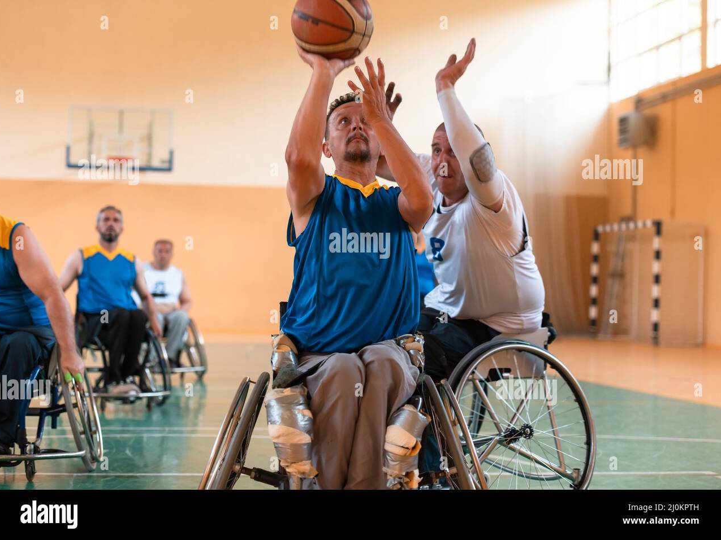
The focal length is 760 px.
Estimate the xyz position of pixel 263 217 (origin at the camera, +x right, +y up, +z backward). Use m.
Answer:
(-1.60, 0.87, -12.56)

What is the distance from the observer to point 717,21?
988 cm

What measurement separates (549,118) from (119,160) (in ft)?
22.1

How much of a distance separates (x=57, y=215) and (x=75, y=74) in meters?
2.23

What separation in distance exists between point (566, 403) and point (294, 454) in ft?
13.2

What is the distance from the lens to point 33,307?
2852mm

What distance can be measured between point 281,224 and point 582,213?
4959mm

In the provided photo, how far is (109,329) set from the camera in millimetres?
4639

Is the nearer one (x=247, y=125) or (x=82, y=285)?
(x=82, y=285)

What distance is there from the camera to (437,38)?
11.4 metres

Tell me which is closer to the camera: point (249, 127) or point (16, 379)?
point (16, 379)

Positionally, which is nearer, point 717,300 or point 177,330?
point 177,330

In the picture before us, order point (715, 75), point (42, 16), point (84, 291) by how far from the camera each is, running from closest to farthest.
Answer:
point (84, 291) → point (715, 75) → point (42, 16)

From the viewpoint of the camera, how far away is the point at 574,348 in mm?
9675

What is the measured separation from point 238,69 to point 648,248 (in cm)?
675

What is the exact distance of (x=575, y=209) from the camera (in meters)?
12.0

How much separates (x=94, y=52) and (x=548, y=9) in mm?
7078

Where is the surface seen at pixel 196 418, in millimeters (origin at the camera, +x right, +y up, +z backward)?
(-938, -852, -4362)

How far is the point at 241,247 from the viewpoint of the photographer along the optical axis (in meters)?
12.6

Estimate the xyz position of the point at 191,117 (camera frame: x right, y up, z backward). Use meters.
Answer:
(-2.64, 2.39, -11.93)

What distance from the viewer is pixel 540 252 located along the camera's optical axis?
11933mm

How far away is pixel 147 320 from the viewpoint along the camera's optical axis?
4846 mm

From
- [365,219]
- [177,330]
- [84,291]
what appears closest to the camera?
[365,219]
